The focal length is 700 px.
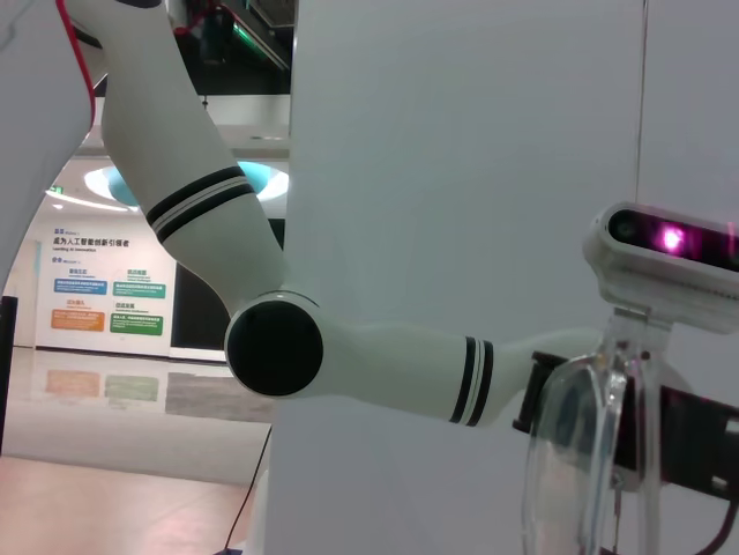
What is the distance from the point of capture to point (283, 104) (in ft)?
17.263

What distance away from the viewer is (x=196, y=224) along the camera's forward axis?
428 millimetres

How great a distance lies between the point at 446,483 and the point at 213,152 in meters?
0.472

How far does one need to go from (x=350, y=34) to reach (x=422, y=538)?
577 millimetres

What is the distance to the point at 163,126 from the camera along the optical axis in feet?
1.400

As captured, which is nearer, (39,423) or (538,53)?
(538,53)

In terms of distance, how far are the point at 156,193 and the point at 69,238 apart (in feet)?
22.874

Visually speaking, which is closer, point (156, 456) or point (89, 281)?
point (156, 456)

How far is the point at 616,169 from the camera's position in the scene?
2.386 feet

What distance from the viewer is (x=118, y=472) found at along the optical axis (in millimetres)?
3578

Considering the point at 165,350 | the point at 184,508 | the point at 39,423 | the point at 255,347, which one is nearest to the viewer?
the point at 255,347

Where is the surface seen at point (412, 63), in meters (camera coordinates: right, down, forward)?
(0.040, -0.247, 0.800)

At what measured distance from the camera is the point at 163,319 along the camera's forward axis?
6.355m

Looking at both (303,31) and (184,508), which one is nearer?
(303,31)

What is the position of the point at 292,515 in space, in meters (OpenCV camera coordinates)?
(-0.097, 0.270, 0.806)

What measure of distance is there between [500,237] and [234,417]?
13.129 ft

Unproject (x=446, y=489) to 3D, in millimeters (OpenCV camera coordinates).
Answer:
(74, 226, 756)

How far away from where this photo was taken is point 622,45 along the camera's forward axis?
0.732 m

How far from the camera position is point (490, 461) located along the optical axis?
2.445ft

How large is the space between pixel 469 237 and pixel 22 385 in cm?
560.9

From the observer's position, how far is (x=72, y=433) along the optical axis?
4296 mm

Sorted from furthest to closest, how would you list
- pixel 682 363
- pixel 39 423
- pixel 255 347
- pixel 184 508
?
pixel 39 423 → pixel 184 508 → pixel 682 363 → pixel 255 347

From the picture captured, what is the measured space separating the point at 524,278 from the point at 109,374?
571.4 cm
